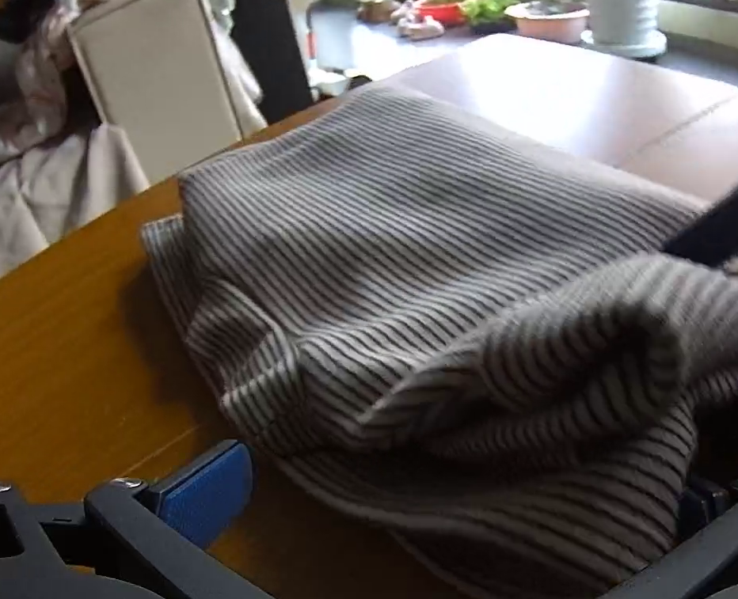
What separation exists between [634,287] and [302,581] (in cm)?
12.5

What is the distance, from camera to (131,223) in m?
0.358

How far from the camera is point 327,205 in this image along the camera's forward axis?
254mm

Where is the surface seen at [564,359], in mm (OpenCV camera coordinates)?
(47, 15, 137)

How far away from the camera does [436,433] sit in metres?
0.161

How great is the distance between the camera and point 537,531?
5.09 inches

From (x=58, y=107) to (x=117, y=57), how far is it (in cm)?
13.6

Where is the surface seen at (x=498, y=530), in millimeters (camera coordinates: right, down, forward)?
(31, 57, 135)

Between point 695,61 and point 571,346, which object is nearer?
point 571,346

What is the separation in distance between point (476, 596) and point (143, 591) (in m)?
0.112

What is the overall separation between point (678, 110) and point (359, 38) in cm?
270.7

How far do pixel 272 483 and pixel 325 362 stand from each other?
48 millimetres

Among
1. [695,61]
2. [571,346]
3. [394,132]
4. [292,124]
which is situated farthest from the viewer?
[695,61]

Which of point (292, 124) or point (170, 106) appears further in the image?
point (170, 106)

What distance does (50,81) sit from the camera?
0.877 metres

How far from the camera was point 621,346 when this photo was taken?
0.132 metres

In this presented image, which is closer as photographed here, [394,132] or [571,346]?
[571,346]

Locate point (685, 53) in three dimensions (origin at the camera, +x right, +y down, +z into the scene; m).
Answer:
(1.135, -0.914, 1.811)

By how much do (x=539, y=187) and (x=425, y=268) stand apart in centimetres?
6.0

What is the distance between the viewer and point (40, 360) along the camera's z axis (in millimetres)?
261

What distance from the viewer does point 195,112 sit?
1039mm

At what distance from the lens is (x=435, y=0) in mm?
2876

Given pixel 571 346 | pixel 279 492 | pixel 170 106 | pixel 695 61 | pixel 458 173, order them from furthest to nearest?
pixel 695 61 → pixel 170 106 → pixel 458 173 → pixel 279 492 → pixel 571 346
